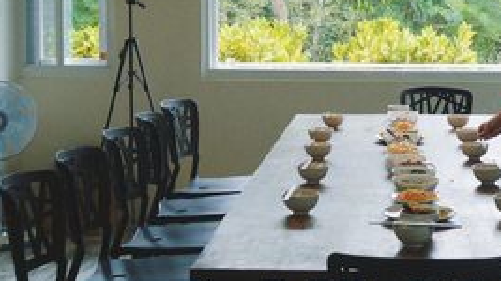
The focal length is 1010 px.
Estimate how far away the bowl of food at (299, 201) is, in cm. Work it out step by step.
Opposite edges: (283, 200), (319, 200)
True span: about 10.0 cm
Apparent span = 319 - 283 = 36 px
Depth = focal length * true span / apparent span = 1010 * 10.0 / 36 = 280.6 cm
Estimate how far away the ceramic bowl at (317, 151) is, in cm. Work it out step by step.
Opposite edges: (304, 148), (331, 148)
True span: about 9.6 cm
Apparent span = 331 - 304 = 27 px
Depth = focal length * true span / apparent span = 1010 * 9.6 / 27 = 359.1 cm
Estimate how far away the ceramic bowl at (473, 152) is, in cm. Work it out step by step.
Opposite edges: (459, 148), (488, 148)
True span: about 10.2 cm
Apparent span = 488 - 459 = 29 px
Depth = focal length * true span / apparent span = 1010 * 10.2 / 29 = 355.2 cm
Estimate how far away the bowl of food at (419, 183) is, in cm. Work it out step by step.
Opposite edges: (394, 183), (438, 181)
True span: about 13.6 cm
Apparent span = sqrt((438 - 394)^2 + (183 - 181)^2) = 44 px
Depth = focal length * true span / apparent span = 1010 * 13.6 / 44 = 312.2 cm
